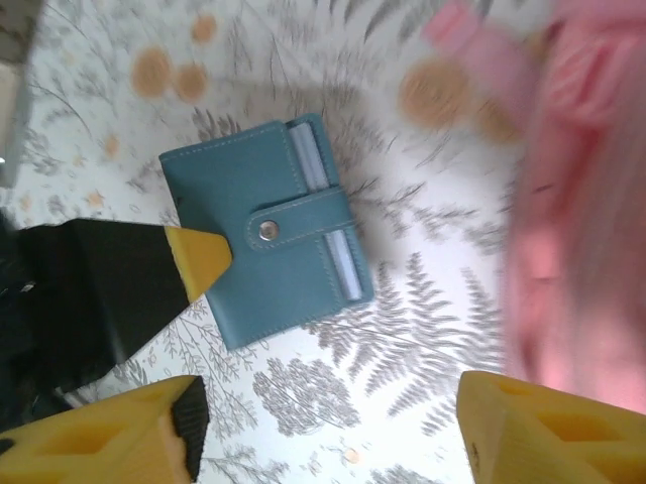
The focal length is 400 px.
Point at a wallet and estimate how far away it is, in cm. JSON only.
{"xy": [260, 187], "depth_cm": 19.9}
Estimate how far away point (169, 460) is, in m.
0.074
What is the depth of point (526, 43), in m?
0.205
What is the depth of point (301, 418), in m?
0.257
